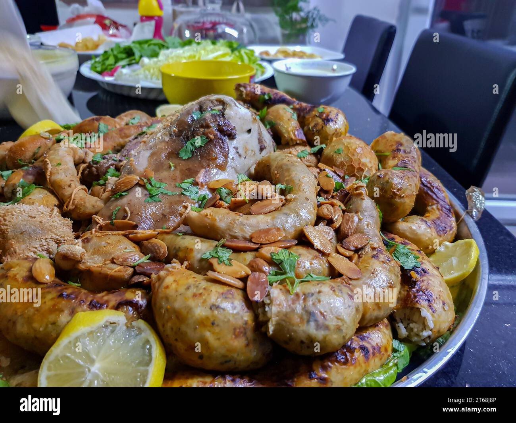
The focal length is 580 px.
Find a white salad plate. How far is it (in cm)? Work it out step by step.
Location: (142, 85)
Endpoints: (83, 76), (272, 74)
Size in pixels = √((272 − 83)² + (76 − 74)²) = 189 px
Real size ≈ 27.2 cm
Depth = focal length × real size ÷ size in pixels = 580 × 27.2 ÷ 189 = 83.5 cm
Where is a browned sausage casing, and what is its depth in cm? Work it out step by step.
Location: (395, 178)
Endpoints: (393, 221), (396, 133)
Size in pixels = √((396 − 393)² + (221 − 133)²) = 88 px
Real size ≈ 7.2 cm
Depth = focal length × real size ÷ size in pixels = 580 × 7.2 ÷ 88 = 47.5 cm
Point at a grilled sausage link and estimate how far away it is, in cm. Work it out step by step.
Location: (309, 368)
Endpoints: (163, 385), (390, 351)
Size in pixels = √((390 − 163)² + (385 − 351)²) = 230 px
Real size ≈ 15.0 cm
Depth = focal length × real size ÷ size in pixels = 580 × 15.0 ÷ 230 = 37.8 cm
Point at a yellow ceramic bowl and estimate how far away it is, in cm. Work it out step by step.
Location: (202, 79)
Endpoints: (163, 84), (255, 72)
Size in pixels = √((255 − 163)² + (84 − 72)²) = 93 px
Real size ≈ 11.6 cm
Depth = focal length × real size ÷ size in pixels = 580 × 11.6 ÷ 93 = 72.3 cm
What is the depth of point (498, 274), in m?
0.539
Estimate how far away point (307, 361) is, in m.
0.383
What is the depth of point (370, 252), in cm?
41.8
